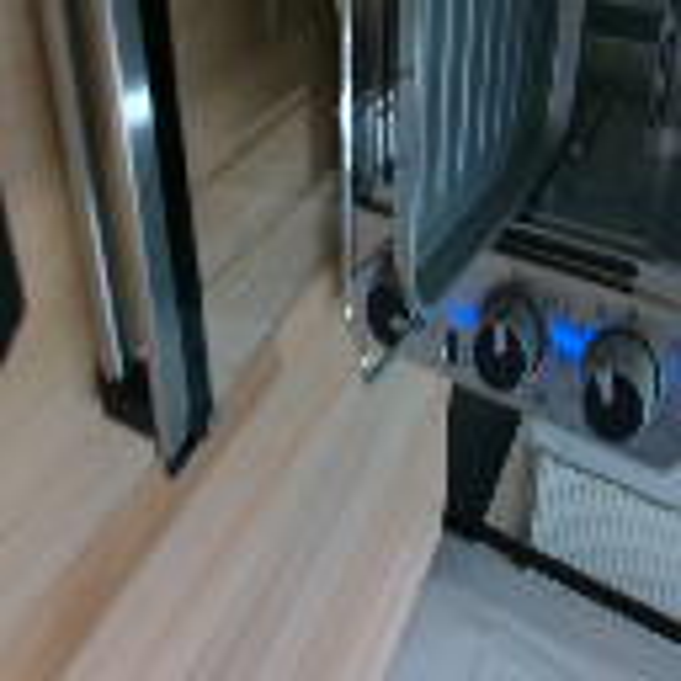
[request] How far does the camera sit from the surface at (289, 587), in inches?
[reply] Somewhere near 17.8 inches.
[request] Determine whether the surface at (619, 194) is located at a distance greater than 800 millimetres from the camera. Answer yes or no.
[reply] No
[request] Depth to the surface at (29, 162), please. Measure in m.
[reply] That's 0.222 metres.
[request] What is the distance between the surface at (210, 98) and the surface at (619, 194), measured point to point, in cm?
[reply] Around 22.5 centimetres, point to point.
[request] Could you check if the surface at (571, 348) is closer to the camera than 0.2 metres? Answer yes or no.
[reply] No
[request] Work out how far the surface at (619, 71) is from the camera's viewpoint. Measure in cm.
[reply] About 47.6 centimetres.
